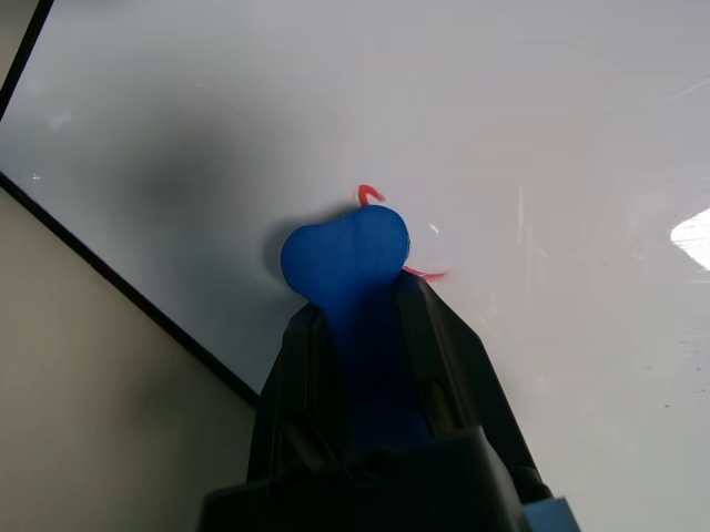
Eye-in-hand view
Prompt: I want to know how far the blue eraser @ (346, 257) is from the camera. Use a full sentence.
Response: The distance between the lens and the blue eraser @ (346, 257) is 0.124 metres.

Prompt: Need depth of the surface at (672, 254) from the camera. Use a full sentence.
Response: Along the camera's viewing axis, the surface at (672, 254) is 0.136 metres out.

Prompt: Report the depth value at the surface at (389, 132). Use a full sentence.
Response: From the lens, the surface at (389, 132) is about 0.147 metres away.

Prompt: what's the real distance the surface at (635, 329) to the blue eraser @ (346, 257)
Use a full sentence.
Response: A string stretched from the surface at (635, 329) to the blue eraser @ (346, 257) would measure 0.098 metres.

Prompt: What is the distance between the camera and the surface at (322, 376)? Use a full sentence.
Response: In this image, the depth of the surface at (322, 376) is roughly 0.103 metres.

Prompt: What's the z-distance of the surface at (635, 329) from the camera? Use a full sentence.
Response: The surface at (635, 329) lies at roughly 0.141 metres from the camera.

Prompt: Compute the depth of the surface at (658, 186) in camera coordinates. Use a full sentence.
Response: The distance between the lens and the surface at (658, 186) is 0.134 metres.

